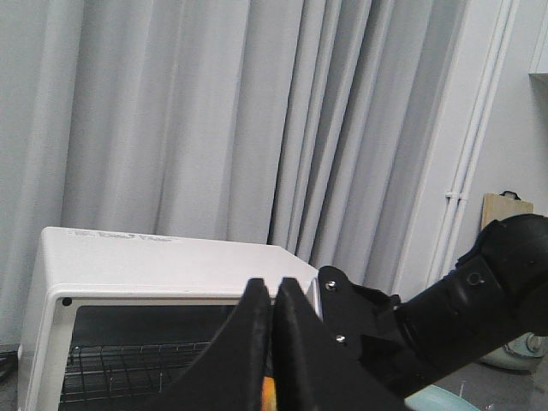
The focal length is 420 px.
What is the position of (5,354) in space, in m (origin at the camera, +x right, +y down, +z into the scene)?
(-0.358, 0.220, 0.566)

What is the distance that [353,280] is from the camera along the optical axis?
1.003 meters

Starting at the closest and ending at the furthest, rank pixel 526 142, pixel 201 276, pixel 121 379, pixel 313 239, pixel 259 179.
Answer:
pixel 201 276 → pixel 121 379 → pixel 259 179 → pixel 313 239 → pixel 526 142

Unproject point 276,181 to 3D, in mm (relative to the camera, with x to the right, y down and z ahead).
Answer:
(5, -14, 830)

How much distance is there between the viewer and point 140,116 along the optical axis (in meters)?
0.675

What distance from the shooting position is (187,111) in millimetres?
717

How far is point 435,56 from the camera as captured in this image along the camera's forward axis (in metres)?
1.001

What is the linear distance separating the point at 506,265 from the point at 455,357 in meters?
0.066

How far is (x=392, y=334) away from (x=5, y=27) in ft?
1.952

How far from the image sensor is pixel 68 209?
2.187ft

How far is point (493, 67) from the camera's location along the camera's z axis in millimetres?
1095

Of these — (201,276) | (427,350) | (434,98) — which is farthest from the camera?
(434,98)

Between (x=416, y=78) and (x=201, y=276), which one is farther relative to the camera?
(x=416, y=78)

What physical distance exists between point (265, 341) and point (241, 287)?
1.324 ft

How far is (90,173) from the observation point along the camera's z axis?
671 millimetres

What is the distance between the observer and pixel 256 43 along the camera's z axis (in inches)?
29.63

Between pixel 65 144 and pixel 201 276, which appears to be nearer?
pixel 201 276

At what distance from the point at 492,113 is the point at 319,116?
593 mm

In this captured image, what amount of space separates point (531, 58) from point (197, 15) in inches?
38.44

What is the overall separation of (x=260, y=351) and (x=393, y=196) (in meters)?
0.996

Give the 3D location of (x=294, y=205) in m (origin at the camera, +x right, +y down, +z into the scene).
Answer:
(0.040, 0.035, 0.845)

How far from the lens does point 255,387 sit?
0.215 ft

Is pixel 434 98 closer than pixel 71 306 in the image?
No
